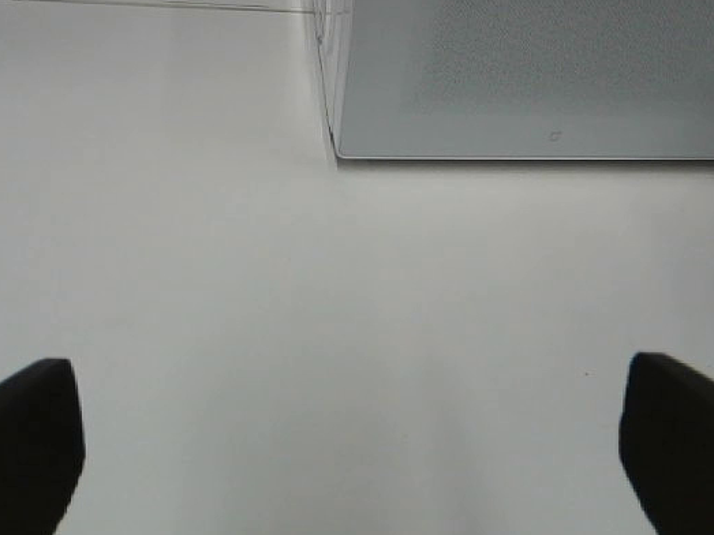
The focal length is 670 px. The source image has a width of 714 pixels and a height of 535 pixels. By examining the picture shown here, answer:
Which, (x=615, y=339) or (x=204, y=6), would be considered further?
(x=204, y=6)

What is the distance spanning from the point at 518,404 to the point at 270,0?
1.510 ft

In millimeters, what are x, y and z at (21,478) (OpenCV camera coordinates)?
(-49, 31, 102)

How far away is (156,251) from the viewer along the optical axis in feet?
1.375

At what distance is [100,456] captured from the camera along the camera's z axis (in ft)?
1.086

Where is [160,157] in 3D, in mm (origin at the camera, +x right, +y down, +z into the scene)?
(-140, -78, 477)

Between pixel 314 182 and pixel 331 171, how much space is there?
0.018m

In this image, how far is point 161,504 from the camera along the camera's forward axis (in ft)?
1.048

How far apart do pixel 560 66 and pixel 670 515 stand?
395 mm

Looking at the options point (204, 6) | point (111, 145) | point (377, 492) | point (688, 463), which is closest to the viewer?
point (688, 463)

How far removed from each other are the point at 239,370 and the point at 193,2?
41.2 centimetres

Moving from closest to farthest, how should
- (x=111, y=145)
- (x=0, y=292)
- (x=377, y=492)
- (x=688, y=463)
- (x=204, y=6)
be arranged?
1. (x=688, y=463)
2. (x=377, y=492)
3. (x=0, y=292)
4. (x=111, y=145)
5. (x=204, y=6)

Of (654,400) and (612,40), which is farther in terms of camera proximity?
(612,40)

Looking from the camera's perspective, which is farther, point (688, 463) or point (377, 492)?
point (377, 492)

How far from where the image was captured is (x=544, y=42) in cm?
43.7

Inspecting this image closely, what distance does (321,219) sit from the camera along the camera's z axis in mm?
449

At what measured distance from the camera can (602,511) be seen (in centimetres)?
33.8

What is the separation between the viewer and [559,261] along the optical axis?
0.453m

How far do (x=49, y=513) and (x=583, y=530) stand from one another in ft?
0.928

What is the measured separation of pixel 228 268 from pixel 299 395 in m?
0.098

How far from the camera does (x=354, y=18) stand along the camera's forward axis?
0.395 meters

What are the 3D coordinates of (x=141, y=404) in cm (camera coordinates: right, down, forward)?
(-11.0, 7.0, 35.1)

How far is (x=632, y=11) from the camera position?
427 millimetres
